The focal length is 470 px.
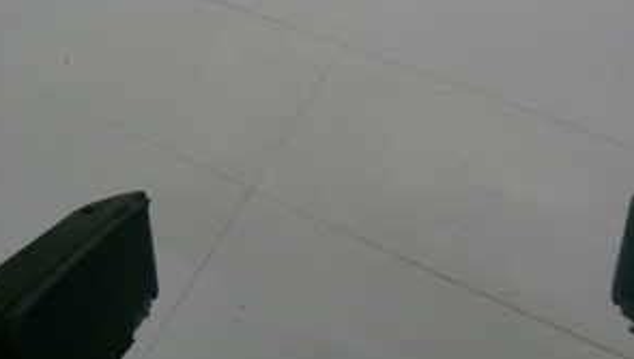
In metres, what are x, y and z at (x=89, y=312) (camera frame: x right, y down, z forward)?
(-0.034, 0.020, 0.072)

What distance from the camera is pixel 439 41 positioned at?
241mm

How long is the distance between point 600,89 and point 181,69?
20.9 centimetres

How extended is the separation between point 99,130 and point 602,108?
24.1 centimetres

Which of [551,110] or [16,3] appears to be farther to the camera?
[16,3]

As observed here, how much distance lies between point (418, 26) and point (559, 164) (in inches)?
4.00

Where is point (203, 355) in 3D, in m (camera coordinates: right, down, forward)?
(-0.043, 0.067, 0.178)

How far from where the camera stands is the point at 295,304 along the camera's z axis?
18.4 centimetres

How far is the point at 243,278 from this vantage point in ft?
0.63

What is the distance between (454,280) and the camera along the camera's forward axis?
0.18m

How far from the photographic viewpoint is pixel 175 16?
26.1 cm

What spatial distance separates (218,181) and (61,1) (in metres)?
0.16

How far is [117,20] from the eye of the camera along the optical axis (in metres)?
0.26

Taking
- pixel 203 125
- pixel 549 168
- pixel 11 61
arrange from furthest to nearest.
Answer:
pixel 11 61 > pixel 203 125 > pixel 549 168

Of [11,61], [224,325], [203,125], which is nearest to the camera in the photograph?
[224,325]

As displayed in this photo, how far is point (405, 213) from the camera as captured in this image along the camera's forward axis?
199mm

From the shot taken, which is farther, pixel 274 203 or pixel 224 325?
pixel 274 203

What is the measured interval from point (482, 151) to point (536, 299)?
0.07 metres

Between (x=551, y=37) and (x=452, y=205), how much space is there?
113mm

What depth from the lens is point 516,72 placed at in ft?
0.75

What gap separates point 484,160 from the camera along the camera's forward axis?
20.8 centimetres

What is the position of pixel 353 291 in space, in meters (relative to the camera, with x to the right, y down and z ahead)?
(0.015, 0.045, 0.185)

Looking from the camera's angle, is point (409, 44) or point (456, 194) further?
point (409, 44)
